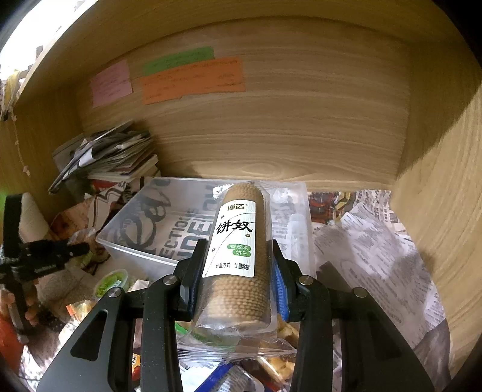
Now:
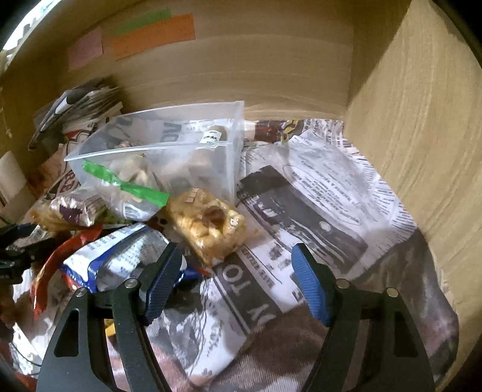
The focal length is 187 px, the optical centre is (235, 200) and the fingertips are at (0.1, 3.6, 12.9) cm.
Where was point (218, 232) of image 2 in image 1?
[293, 364]
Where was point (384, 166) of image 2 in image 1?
[429, 253]
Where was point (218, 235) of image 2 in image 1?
[293, 367]
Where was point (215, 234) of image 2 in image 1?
[291, 366]
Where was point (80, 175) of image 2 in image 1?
[116, 255]
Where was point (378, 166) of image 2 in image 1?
[423, 251]
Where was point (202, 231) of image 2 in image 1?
[280, 364]
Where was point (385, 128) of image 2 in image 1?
[437, 216]
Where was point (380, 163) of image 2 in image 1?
[425, 249]
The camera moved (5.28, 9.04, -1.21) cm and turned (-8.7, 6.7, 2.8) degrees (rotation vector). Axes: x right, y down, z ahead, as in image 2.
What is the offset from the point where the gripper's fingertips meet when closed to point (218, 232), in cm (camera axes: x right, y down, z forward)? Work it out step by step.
Match in image 1: (293, 364)
Lens distortion: too large to triangulate
Estimated depth ≈ 13.7 cm
Right of the camera = (x - centre x) * depth / focal length = (218 - 235) * 13.7 / 187 = -1.2 cm
Down from the camera = (y - centre y) * depth / focal length = (232 - 200) * 13.7 / 187 = 2.3 cm
Offset = (right, down, depth) - fingertips = (-1.2, 2.3, 13.7) - (0.1, 3.6, 12.9) = (-1.3, -1.3, 0.8) cm
Between the fingers? maybe
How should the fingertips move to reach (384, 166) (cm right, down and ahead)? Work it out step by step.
Match in image 1: (429, 253)
Lens distortion: too large to triangulate
Estimated depth ≈ 20.8 cm
Right of the camera ≈ 21.9 cm
Down from the camera ≈ -5.1 cm
Offset = (right, down, depth) - fingertips = (21.9, -5.1, 20.8) - (0.1, 3.6, 12.9) = (21.8, -8.7, 7.9) cm
Between the fingers? no
